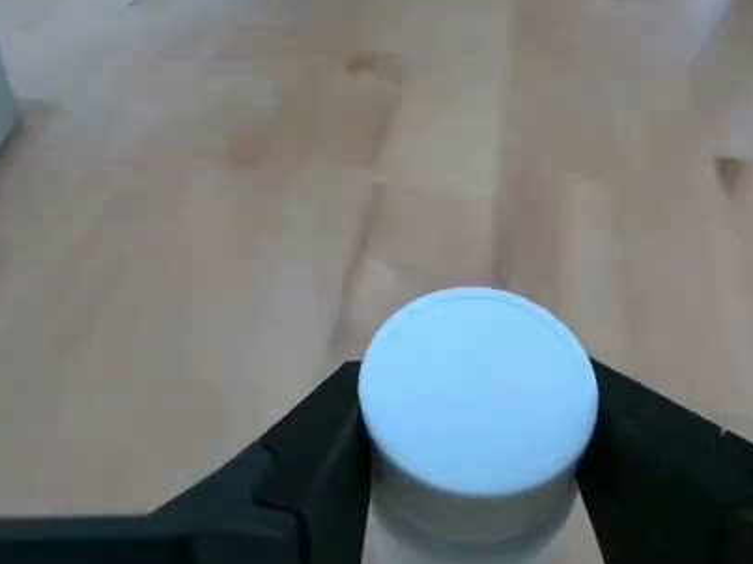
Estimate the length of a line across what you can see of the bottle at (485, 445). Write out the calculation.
Physical size ≈ 2.9 cm
Edges: (374, 445), (585, 445)
Size in the image = 585 - 374 = 211 px
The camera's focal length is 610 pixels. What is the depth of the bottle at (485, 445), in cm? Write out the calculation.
Distance from the camera = focal length × physical size / size in the image = 610 × 2.9 / 211 = 8.4 cm
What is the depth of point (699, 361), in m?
0.191
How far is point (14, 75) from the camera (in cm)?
26.9
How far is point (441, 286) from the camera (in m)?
0.205
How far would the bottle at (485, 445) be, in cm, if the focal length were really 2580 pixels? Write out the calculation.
Distance from the camera = focal length × physical size / size in the image = 2580 × 2.9 / 211 = 35.5 cm
